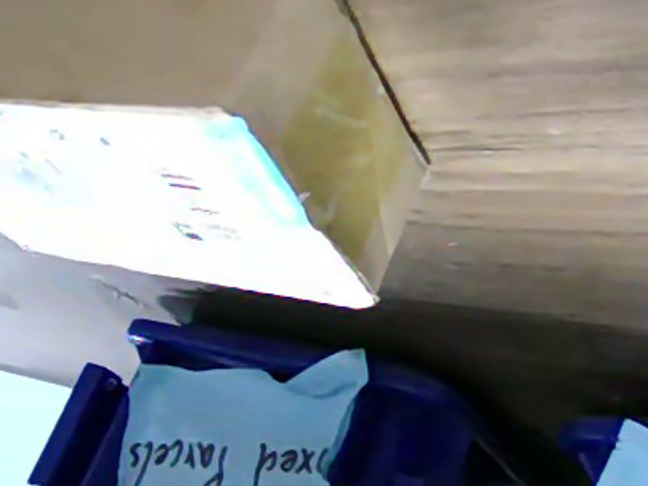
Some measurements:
Input: Tell me the distance between the camera and the spot at 276,366. Tell me briefly.
Output: Roughly 41.4 centimeters from the viewpoint.
Input: the depth at the spot at 21,430? Tell me briefly.
Output: Roughly 96.7 centimeters from the viewpoint.
Input: the depth at the spot at 488,406? Answer in a sentence.
Output: The camera is 41.2 centimeters from the spot at 488,406.
Input: How much distance separates the camera from the spot at 302,281? Tell me briefly.
Output: Estimated at 22.6 centimeters.
Input: closer one? the spot at 376,462 / the spot at 449,169
Answer in a sentence.
Output: Pretty sure it's the spot at 449,169.
Input: From this vantage point, how far off is the spot at 284,129? Tell me briefly.
Output: 18.6 centimeters or so.
